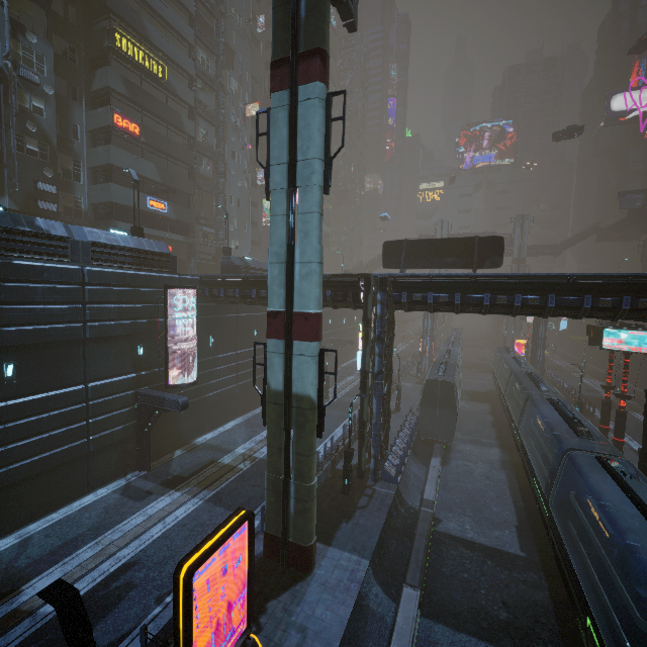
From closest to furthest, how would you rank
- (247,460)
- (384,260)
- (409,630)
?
(409,630) < (247,460) < (384,260)

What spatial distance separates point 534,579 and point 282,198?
19.0 m

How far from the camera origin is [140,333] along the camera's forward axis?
63.0 ft

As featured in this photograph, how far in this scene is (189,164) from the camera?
33750 millimetres

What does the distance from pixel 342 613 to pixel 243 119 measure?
174 ft

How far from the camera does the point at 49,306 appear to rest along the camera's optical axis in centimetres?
1493

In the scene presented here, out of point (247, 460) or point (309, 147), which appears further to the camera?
point (247, 460)

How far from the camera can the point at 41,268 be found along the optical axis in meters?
14.6

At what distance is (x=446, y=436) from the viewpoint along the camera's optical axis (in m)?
24.5

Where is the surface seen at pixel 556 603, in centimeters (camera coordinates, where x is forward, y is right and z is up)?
(1288, 928, -1113)

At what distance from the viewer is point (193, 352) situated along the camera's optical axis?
23.4 m

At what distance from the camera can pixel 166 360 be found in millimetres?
20500

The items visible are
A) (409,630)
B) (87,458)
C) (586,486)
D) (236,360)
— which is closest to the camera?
(409,630)

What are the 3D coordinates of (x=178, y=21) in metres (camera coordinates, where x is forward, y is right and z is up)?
(31.52, -14.13, 29.40)

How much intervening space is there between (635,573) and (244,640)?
10.6 m

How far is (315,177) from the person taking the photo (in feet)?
37.2

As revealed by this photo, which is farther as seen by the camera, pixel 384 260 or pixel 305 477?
pixel 384 260

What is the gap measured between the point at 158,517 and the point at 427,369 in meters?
38.3

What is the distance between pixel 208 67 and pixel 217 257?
2310 centimetres

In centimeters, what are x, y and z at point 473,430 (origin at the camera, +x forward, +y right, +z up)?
(2997, 1391, -988)

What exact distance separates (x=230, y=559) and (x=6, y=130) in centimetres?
2963

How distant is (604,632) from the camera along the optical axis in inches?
339

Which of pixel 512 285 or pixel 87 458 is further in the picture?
pixel 87 458
